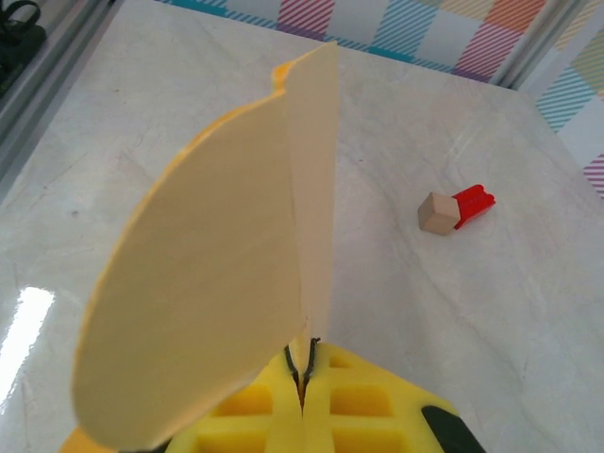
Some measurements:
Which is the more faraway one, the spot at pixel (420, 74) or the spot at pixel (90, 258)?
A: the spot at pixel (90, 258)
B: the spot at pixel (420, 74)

B

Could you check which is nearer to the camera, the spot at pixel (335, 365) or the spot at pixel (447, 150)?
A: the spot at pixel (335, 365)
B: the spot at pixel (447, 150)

A

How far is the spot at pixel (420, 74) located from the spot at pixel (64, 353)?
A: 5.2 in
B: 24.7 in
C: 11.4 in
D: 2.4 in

B

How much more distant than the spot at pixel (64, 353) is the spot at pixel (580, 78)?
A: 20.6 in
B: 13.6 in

B

